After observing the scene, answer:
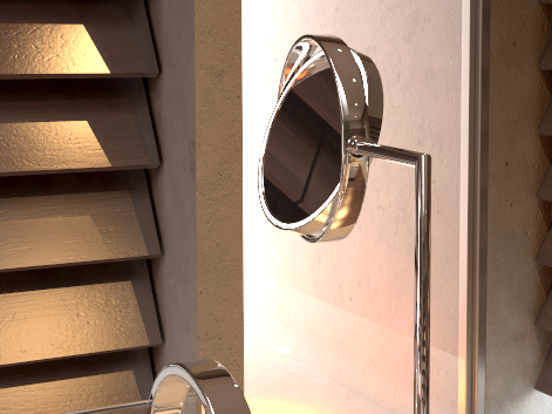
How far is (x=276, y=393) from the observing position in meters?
2.77

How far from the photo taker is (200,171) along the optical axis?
2014 mm

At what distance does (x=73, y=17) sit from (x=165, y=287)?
59 centimetres

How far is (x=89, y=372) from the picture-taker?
222 centimetres

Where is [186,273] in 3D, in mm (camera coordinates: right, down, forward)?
(-178, 132, 2084)

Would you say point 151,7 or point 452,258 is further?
point 452,258

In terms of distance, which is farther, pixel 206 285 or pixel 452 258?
pixel 452 258

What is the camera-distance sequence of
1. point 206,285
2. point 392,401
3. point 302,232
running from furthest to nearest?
1. point 392,401
2. point 206,285
3. point 302,232

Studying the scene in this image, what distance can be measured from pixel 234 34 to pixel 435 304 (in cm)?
126

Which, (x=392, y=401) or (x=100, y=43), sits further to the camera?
(x=392, y=401)

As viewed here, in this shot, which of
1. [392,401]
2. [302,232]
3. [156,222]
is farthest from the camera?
[392,401]

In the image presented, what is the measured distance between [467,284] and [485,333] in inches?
6.1

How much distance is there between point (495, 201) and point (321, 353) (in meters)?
0.67

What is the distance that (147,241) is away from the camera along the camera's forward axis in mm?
2179

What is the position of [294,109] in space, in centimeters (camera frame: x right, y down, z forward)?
(2, -9, 96)

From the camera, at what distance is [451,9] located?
2874 mm

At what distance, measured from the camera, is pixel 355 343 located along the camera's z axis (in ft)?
9.40

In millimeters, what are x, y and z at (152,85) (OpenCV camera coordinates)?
(-261, -259, 2190)

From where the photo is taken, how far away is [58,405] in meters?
2.17

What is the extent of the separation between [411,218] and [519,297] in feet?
1.45

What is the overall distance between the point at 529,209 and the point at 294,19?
0.93m

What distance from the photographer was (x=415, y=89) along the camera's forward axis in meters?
2.85

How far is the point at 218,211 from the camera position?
204cm
